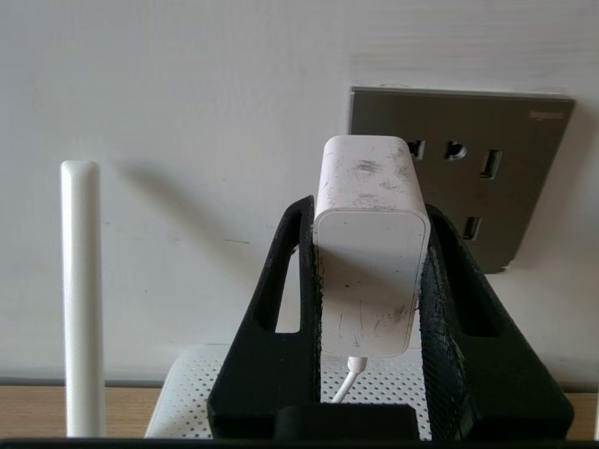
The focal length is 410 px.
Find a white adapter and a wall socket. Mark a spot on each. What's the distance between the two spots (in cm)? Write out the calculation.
White adapter: at (371, 231), depth ≈ 10.2 cm
Wall socket: at (482, 138), depth ≈ 16.6 cm
Offset across the image ≈ 6.4 cm
Depth offset = 16.6 − 10.2 = 6.4 cm
Straight-line distance = √(offset across the image² + depth offset²) = √(6.4² + 6.4²) = 9.1 cm
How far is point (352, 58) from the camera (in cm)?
15.5
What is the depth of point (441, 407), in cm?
8.4
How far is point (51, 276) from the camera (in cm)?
21.0
